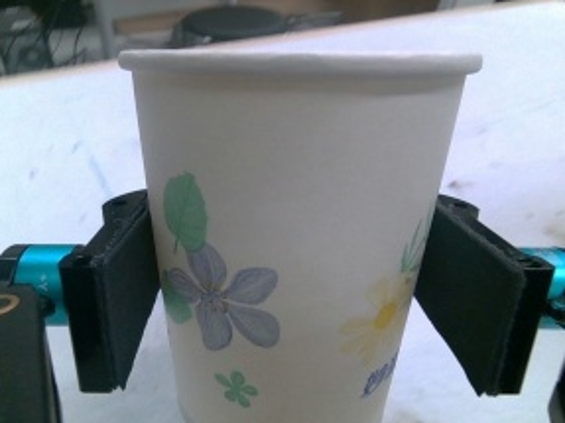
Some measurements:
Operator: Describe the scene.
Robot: A white paper cup with printed flowers and leaves is held between two black gripper jaws. Teal parts are visible on both sides of the gripper. Behind it is a pale, slightly marked surface, with a blurry dark object in the background.
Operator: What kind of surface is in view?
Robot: A white, slightly marked tabletop
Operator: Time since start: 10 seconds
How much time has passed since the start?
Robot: 10 seconds have passed since the start.
Operator: Estimate how far from the lens the single paper cup @ [292, 225] is. Measure in cm.
Robot: approximately 7.0cm
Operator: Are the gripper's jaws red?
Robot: No, the gripper's jaws are black.
Operator: I'd like the distance from the camera to pixel [376, 67]. Measure in cm.
Robot: approximately 6.3cm
Operator: How far away from the viewer does pixel [469, 317] sit in cm?
Robot: approximately 8.4cm
